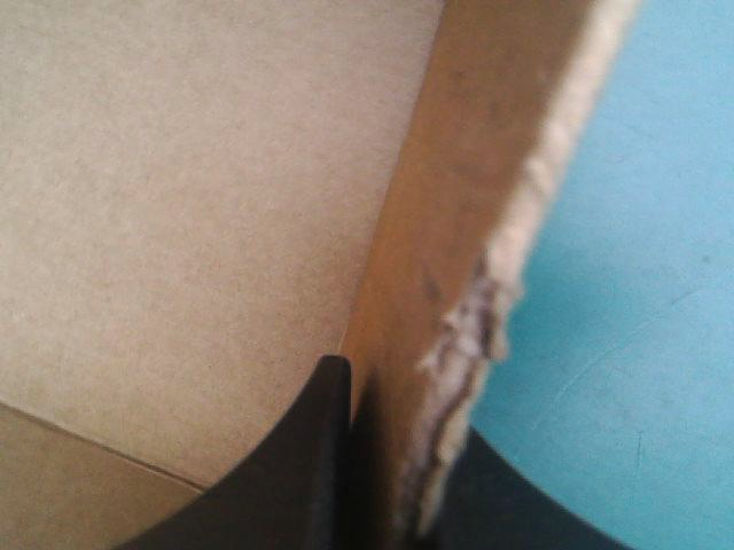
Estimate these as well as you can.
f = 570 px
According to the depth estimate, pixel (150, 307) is 17.8 centimetres from the camera.
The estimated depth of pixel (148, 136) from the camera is 16.8 centimetres.
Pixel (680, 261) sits 14.8 centimetres from the camera.
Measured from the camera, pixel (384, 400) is 9.9 centimetres away.
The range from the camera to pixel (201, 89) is 16.2 centimetres.
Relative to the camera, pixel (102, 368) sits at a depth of 18.6 centimetres.
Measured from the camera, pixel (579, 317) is 15.5 centimetres away.
